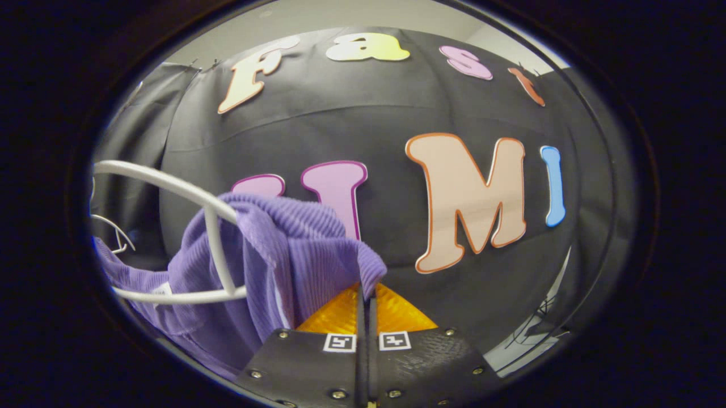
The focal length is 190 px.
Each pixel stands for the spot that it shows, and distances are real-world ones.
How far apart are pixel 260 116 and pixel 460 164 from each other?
46.1cm

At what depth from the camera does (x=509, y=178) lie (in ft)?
1.05

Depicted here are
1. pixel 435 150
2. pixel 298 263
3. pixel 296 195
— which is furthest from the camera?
pixel 296 195

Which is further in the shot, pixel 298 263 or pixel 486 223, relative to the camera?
pixel 486 223

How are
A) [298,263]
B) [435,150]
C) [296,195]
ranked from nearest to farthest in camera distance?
[298,263] < [435,150] < [296,195]

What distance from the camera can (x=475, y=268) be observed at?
34.1 centimetres

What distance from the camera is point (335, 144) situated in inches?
12.90

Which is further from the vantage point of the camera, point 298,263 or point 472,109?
point 472,109

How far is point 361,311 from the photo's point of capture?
92 mm

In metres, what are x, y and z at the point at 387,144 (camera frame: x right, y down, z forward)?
(0.044, -0.138, 0.323)

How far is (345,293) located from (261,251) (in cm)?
6.8

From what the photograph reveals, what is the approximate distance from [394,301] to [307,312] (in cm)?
6.7

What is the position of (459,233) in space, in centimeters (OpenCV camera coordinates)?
(19.2, 5.8, 32.6)

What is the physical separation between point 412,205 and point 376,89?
1.012ft

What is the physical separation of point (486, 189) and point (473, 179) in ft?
0.15

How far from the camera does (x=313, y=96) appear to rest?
0.33 metres

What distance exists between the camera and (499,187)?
0.32 metres

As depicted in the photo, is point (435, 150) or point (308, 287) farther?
point (435, 150)

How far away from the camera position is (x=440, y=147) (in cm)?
30.0

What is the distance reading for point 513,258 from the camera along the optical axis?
345 mm

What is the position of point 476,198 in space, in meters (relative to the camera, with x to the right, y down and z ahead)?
(0.228, -0.024, 0.318)

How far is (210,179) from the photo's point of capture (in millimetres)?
318

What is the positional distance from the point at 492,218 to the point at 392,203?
235mm
